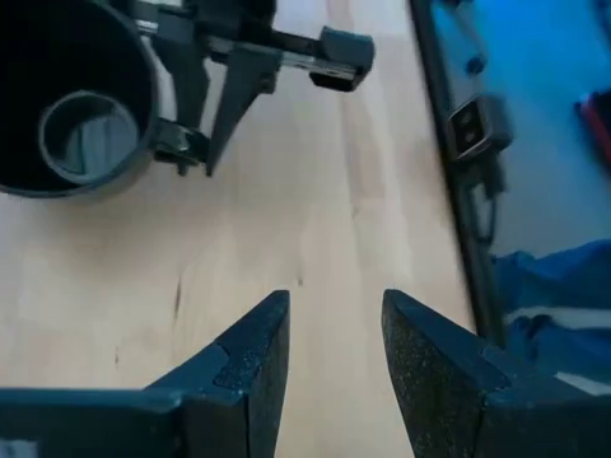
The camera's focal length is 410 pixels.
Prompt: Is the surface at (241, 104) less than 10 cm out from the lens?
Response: Nope

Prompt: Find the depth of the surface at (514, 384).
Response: 6 cm

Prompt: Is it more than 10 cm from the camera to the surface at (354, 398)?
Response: Yep

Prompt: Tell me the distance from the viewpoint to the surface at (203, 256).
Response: 30 cm

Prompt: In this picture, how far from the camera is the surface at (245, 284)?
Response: 30 cm

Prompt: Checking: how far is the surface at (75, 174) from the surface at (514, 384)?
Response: 30 cm

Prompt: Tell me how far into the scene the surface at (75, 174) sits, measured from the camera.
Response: 28 cm

